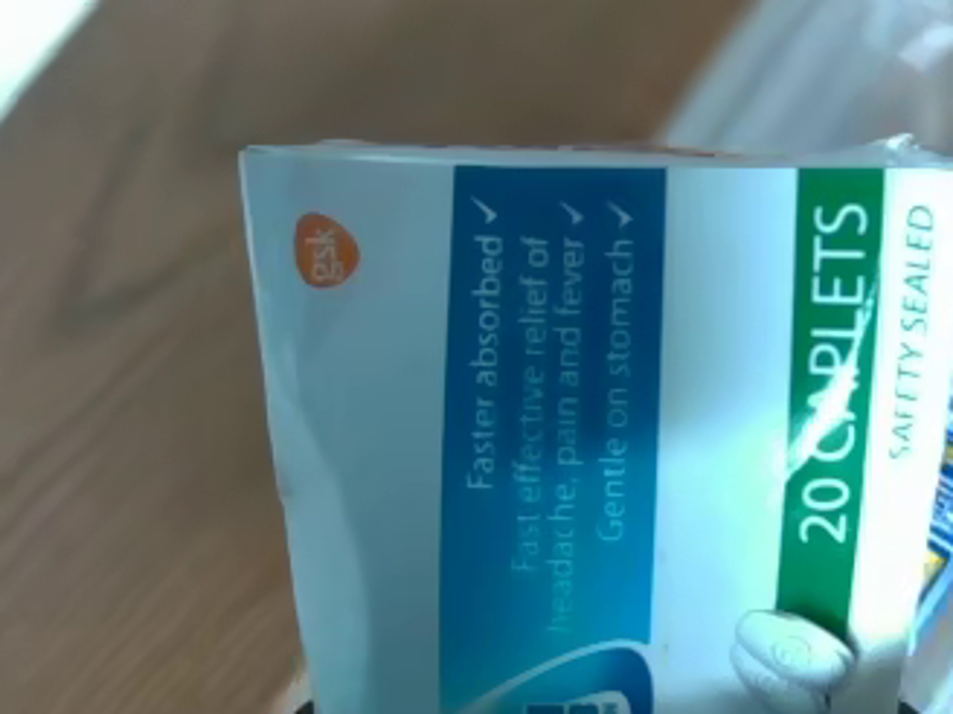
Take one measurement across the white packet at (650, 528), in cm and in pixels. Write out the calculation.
Real size ≈ 4.5 cm
Edges: (289, 528), (925, 528)
Size in pixels = 925 − 289 = 636 px
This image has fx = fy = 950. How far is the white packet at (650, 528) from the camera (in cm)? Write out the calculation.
Depth = focal length × real size ÷ size in pixels = 950 × 4.5 ÷ 636 = 6.7 cm
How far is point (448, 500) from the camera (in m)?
0.07
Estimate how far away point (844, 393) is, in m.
0.06
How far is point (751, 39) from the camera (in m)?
0.34
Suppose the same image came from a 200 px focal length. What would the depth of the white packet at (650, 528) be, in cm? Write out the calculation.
Depth = focal length × real size ÷ size in pixels = 200 × 4.5 ÷ 636 = 1.4 cm
